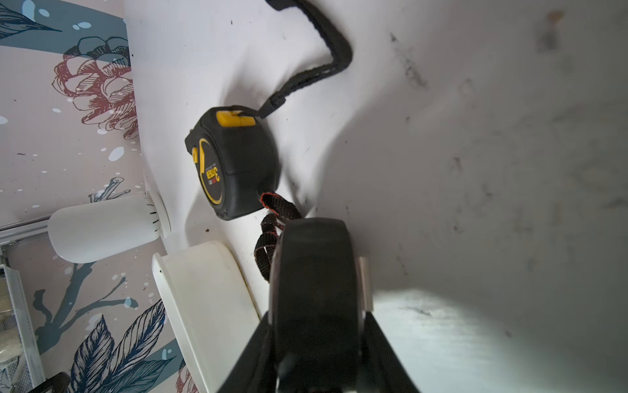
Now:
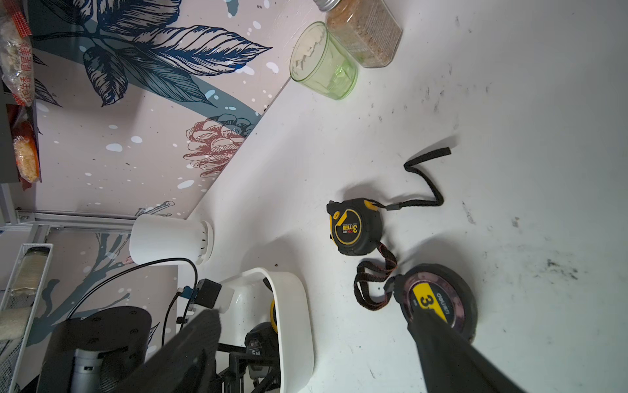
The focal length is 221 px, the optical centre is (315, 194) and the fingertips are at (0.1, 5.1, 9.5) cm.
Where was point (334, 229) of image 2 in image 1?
[201, 180]
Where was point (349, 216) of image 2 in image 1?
[206, 152]
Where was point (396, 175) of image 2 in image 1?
[267, 30]
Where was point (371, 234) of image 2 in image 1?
[245, 177]
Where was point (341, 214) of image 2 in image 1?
[198, 152]
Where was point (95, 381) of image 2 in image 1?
out of view
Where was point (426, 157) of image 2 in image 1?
out of view
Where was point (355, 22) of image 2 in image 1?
out of view
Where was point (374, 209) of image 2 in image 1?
[245, 123]
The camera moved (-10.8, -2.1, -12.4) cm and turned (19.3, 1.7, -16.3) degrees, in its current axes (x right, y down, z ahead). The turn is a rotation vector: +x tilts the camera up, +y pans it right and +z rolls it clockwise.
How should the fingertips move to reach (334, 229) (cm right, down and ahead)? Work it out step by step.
In image 1: (201, 180)
Lens distortion: small
Without the rotation = (201, 180) rotated by (-19.3, -1.7, 16.3) degrees = (189, 221)
Disparity in x = 189 − 334 = -145 px
Pixels from centre = 189 − 315 = -126 px
Depth = (focal length × move right − pixels from centre × move ahead) / disparity = (221 × (-10.8) − (-126) × (-12.4)) / (-145) = (-2386.8 − 1562.4) / (-145) = -3949.2 / (-145) = 27.2 cm
Right of the camera ≈ 2.4 cm
Down from the camera ≈ 4.0 cm
Offset = (right, down, depth) − fingertips = (2.4, 4.0, 27.2) − (0.1, 5.1, 9.5) = (2.3, -1.1, 17.7) cm
Between the fingers? no
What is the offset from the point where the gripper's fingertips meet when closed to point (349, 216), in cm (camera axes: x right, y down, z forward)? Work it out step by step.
In image 1: (206, 152)
Lens distortion: small
Without the rotation = (206, 152) rotated by (-19.3, -1.7, 16.3) degrees = (207, 197)
Disparity in x = 207 − 349 = -142 px
Pixels from centre = 207 − 315 = -108 px
Depth = (focal length × move right − pixels from centre × move ahead) / disparity = (221 × (-10.8) − (-108) × (-12.4)) / (-142) = (-2386.8 − 1339.2) / (-142) = -3726 / (-142) = 26.2 cm
Right of the camera = (x − centre x) × depth / focal length = (349 − 315) × 26.2 / 221 = 4.0 cm
Down from the camera = (y − centre y) × depth / focal length = (216 − 194) × 26.2 / 221 = 2.6 cm
Offset = (right, down, depth) − fingertips = (4.0, 2.6, 26.2) − (0.1, 5.1, 9.5) = (3.9, -2.5, 16.7) cm
Between the fingers? no
